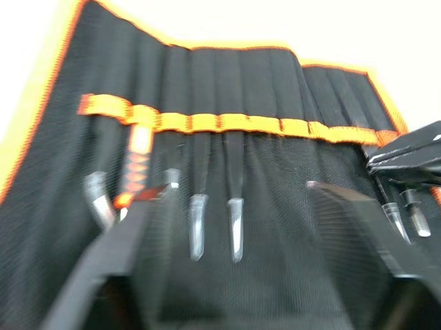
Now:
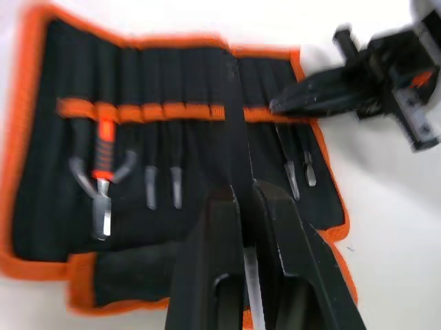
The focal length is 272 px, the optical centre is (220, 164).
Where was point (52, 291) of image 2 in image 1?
out of view
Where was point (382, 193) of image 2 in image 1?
out of view
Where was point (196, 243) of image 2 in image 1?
on the gripper
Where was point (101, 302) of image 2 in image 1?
out of view
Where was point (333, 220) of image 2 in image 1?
out of view
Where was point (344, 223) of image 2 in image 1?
out of view
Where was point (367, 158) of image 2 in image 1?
out of view
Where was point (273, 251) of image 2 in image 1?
on the gripper
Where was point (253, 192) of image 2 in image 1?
on the gripper
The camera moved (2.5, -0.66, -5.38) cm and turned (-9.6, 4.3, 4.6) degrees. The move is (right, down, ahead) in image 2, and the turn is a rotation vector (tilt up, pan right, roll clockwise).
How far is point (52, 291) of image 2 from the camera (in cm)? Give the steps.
In image 1: out of view, so can't triangulate
Depth ~ 13.3 cm
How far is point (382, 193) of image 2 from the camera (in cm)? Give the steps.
In image 1: out of view, so can't triangulate
Depth ~ 19.9 cm
